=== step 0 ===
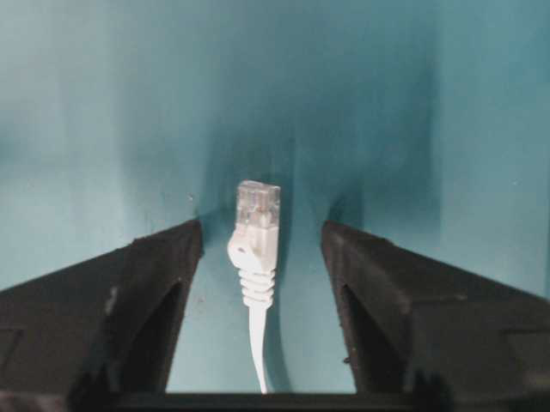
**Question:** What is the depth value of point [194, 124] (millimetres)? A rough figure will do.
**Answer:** 166 mm.

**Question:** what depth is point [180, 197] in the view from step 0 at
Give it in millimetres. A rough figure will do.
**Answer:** 172 mm.

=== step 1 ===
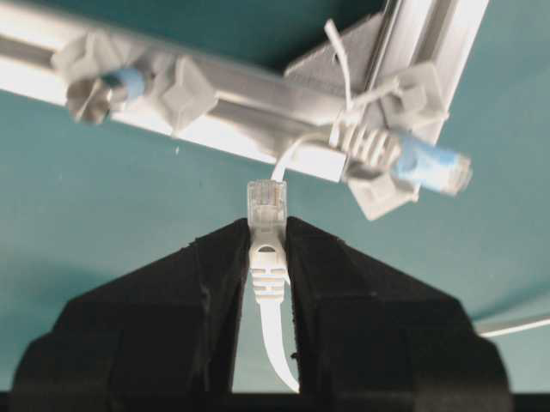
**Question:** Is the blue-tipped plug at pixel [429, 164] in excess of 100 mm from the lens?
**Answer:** Yes.

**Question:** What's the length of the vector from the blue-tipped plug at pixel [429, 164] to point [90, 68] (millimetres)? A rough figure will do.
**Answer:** 115 mm.

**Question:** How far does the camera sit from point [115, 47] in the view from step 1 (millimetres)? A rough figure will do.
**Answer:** 189 mm.

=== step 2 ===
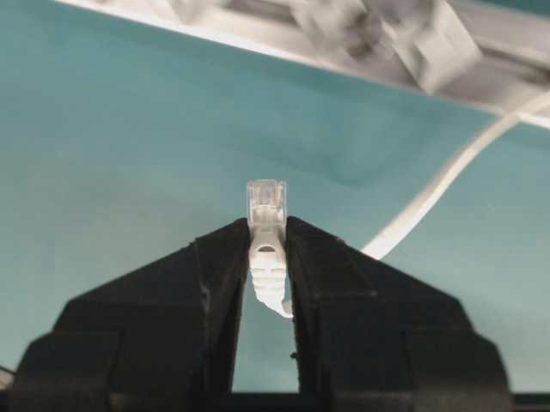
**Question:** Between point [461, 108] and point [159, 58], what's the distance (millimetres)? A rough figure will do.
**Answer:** 123 mm.

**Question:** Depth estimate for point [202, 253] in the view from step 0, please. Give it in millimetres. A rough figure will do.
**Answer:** 172 mm.

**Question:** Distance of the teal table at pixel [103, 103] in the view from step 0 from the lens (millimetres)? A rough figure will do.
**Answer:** 168 mm.

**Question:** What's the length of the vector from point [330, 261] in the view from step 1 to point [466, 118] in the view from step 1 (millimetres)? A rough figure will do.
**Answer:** 145 mm.

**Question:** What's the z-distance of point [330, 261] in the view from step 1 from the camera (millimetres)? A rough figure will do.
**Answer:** 107 mm.

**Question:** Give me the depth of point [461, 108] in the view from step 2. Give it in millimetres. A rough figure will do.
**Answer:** 205 mm.

